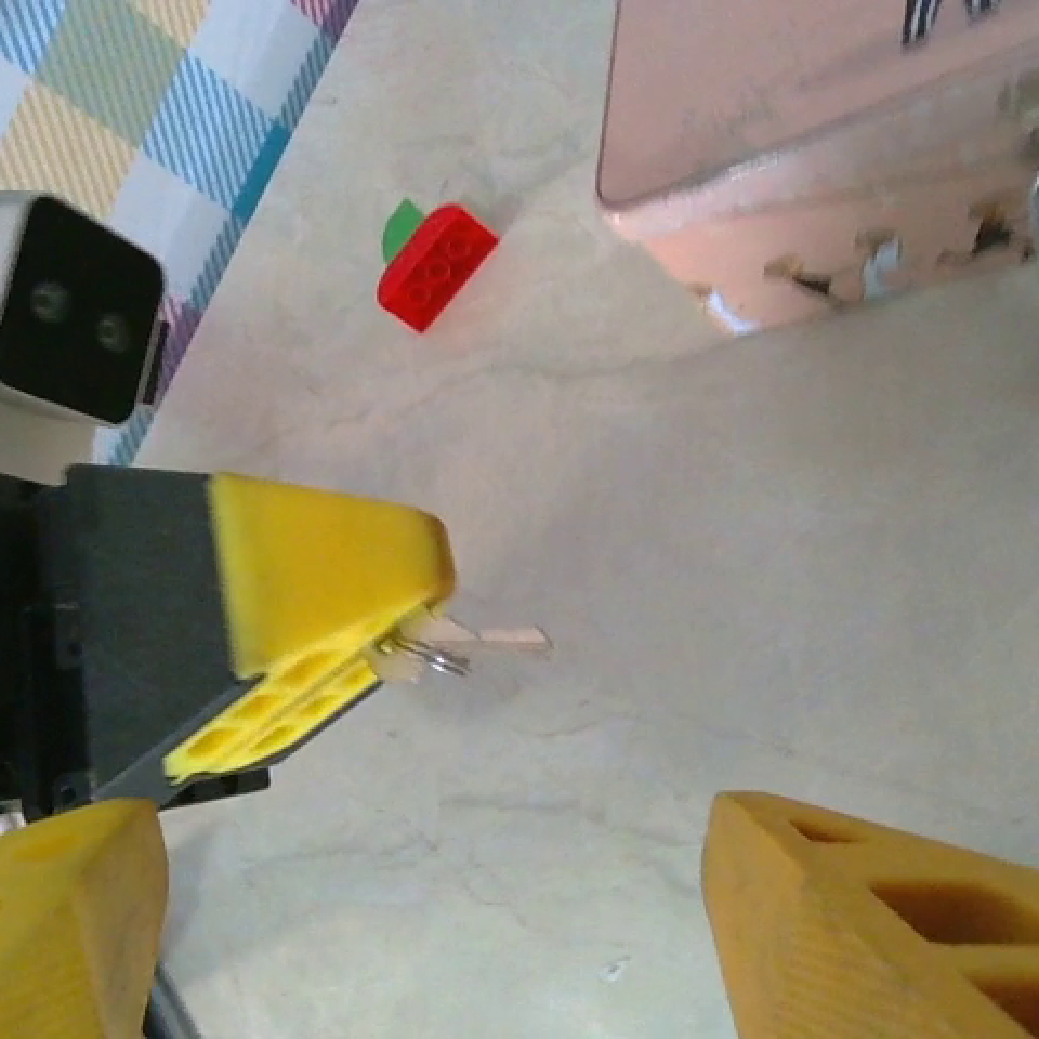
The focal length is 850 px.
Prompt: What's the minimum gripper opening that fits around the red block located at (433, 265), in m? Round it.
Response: My estimate is 0.04 metres.

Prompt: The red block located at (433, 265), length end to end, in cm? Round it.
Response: My estimate is 6 centimetres.

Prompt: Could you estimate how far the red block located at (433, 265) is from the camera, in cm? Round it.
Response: It's 44 centimetres away.

